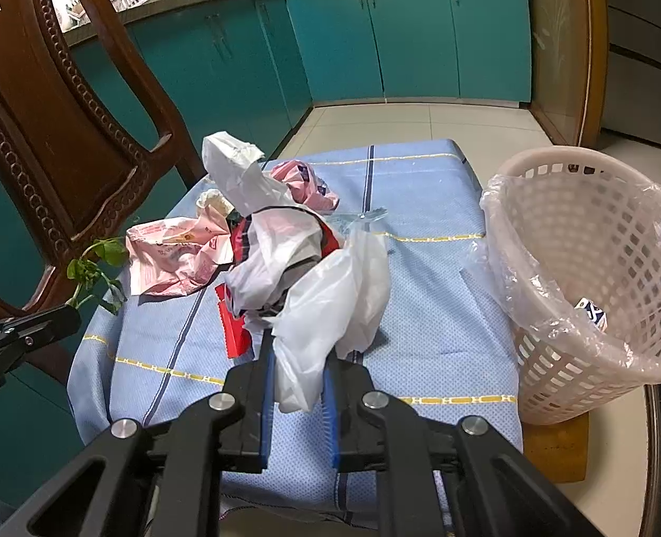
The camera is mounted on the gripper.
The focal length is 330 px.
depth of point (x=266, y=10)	1.14 m.
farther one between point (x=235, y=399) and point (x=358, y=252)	Point (x=358, y=252).
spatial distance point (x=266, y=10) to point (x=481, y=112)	1.24 m.
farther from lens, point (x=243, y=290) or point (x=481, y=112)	Point (x=481, y=112).
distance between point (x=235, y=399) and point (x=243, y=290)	0.06 m.
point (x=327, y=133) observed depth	1.58 m.
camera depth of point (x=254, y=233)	0.13 m.
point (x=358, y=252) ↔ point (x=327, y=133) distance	1.61 m.
